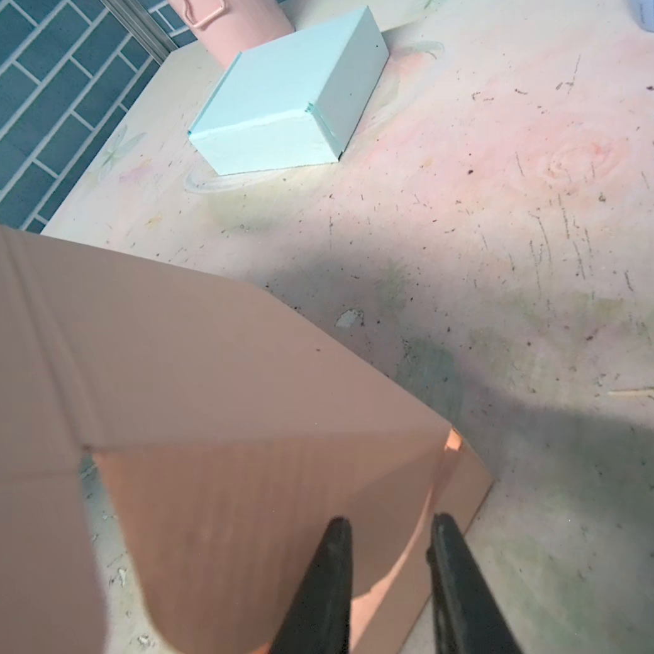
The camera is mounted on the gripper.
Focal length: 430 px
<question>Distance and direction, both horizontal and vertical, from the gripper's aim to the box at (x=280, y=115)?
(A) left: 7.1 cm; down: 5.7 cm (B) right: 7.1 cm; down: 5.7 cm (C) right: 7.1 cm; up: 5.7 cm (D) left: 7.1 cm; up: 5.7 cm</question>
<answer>D</answer>
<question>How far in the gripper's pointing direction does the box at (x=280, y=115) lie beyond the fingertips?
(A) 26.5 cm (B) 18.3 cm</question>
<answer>A</answer>
